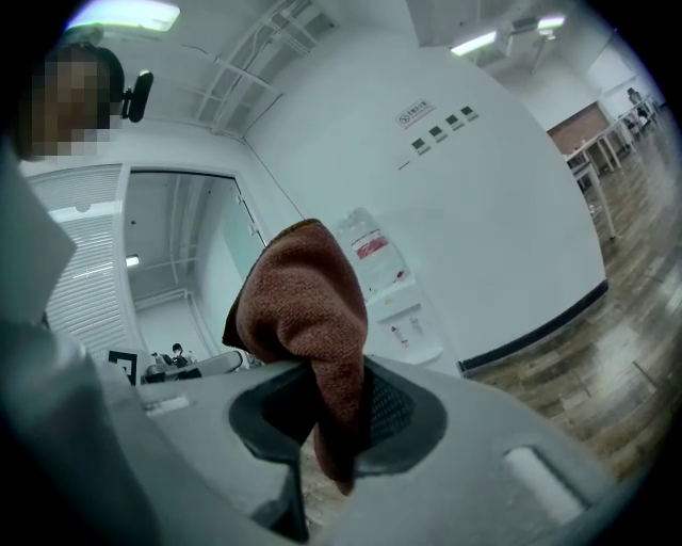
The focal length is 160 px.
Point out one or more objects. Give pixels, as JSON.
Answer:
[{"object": "reddish-brown cloth", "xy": [304, 304]}]

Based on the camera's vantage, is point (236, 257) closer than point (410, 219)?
No

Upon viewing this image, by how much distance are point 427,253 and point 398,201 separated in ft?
1.114

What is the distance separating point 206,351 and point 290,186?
13.798 feet

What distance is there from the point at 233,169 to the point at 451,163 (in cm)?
166.9

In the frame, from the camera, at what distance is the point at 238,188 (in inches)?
44.76

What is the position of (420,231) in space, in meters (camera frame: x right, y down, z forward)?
(0.438, -0.230, 0.821)

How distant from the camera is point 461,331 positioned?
0.798 metres

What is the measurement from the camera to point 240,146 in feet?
4.374

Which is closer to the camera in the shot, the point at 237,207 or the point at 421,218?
the point at 421,218

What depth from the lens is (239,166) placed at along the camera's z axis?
1.207 m

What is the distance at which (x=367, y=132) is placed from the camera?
2.664 feet

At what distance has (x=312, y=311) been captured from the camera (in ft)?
0.261

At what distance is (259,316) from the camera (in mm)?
82

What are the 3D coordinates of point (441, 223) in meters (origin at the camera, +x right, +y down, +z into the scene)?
(0.535, -0.267, 0.754)

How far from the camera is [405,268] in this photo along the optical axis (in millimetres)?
837

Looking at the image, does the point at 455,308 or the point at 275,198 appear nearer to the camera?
the point at 455,308

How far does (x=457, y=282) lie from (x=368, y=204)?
2.260ft
